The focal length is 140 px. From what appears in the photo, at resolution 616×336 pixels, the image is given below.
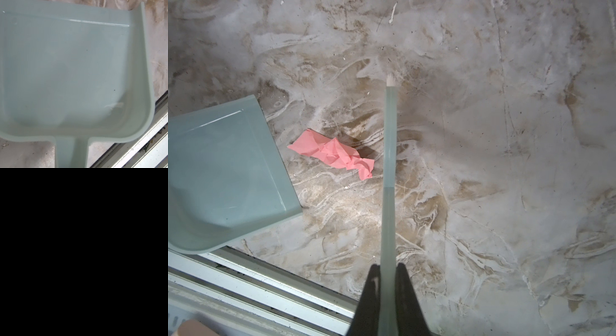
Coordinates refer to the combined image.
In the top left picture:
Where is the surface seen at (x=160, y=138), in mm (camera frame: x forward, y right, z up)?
(166, 86, -59)

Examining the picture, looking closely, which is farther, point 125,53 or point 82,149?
point 125,53

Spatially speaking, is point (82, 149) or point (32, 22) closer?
point (82, 149)

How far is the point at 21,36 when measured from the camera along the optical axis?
0.120m

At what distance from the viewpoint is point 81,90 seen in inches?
4.76

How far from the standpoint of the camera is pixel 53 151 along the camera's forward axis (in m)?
0.138

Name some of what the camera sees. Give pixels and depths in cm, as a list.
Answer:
- pale green dustpan [61, 71]: 12.1 cm

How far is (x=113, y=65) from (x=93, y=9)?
0.052 metres

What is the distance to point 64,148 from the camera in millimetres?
84

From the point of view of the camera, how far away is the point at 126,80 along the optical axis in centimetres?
13.0

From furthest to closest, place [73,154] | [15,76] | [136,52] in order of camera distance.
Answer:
[136,52] > [15,76] > [73,154]

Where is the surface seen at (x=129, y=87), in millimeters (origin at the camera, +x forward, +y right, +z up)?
(127, 38, -4)

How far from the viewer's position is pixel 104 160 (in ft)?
0.501

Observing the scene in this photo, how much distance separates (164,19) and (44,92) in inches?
5.41

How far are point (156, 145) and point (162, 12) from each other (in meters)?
0.131

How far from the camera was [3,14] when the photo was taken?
0.119m

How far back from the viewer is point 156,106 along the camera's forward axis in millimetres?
164

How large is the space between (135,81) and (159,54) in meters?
0.054
